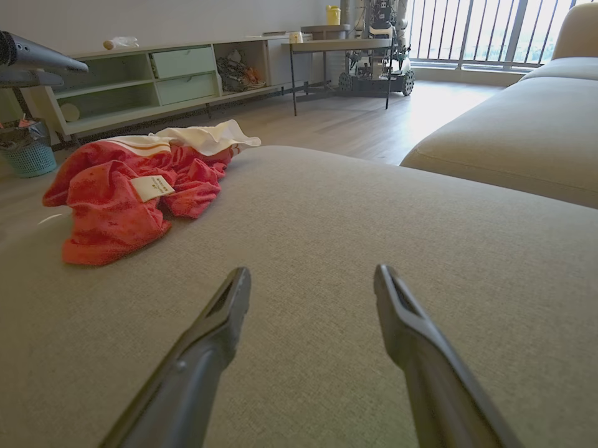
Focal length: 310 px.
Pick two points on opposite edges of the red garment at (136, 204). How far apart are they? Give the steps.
Real size ≈ 17.3 cm
Endpoints: (43, 199), (206, 208)
Size in the image = √((206 - 43)² + (208 - 199)²) = 163 px
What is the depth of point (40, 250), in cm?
30.1
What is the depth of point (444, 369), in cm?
6.4
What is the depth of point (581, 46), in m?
1.892
